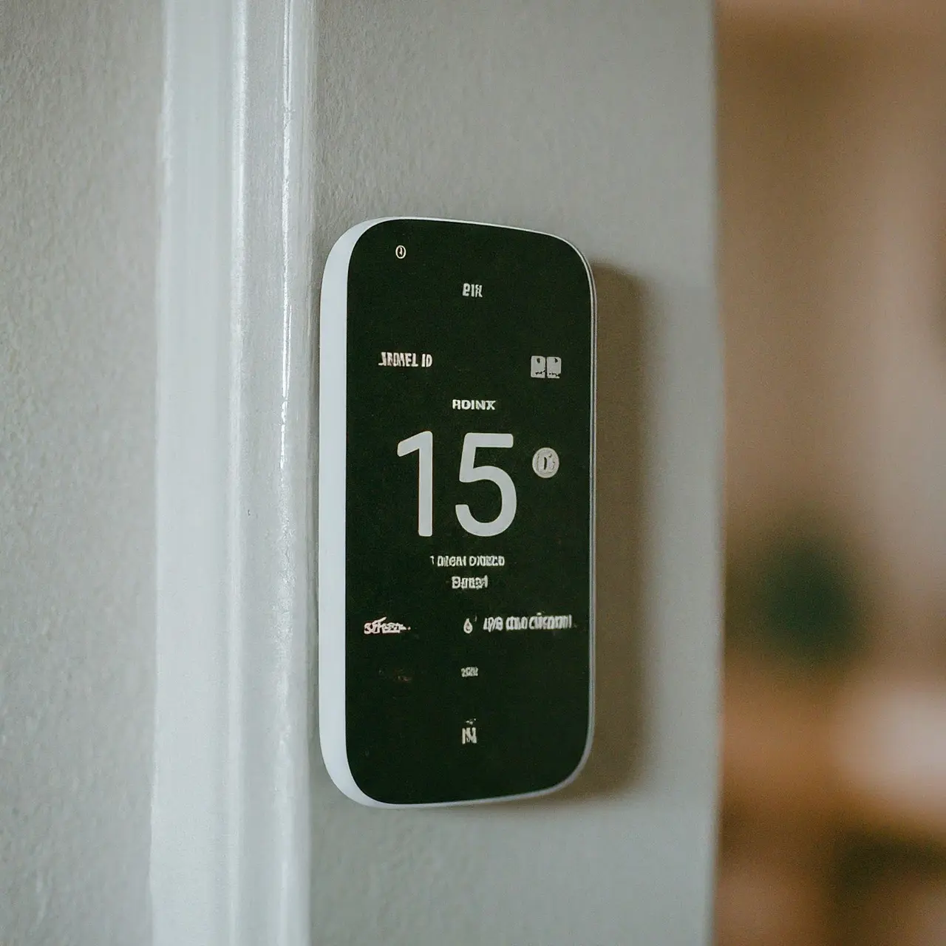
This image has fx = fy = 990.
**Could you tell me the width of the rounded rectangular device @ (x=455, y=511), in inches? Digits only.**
2.6

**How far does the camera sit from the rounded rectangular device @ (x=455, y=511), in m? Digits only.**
0.235

